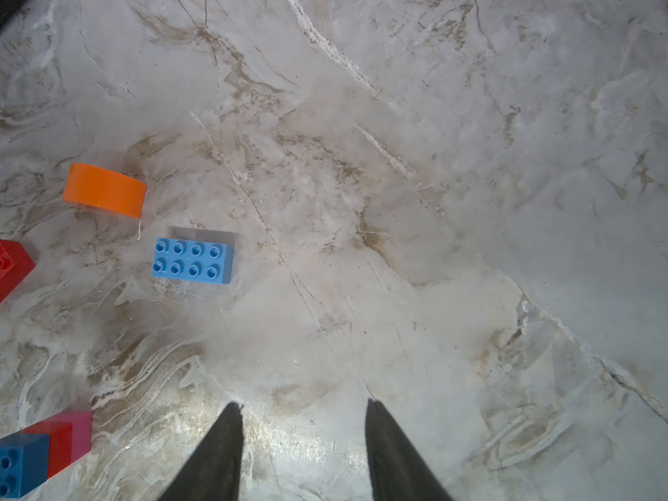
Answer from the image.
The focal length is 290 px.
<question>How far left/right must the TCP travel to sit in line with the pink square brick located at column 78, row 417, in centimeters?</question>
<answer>About 20.0 cm left.</answer>
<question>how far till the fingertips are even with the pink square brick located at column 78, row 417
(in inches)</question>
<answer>The pink square brick located at column 78, row 417 is 3.9 in ahead.</answer>
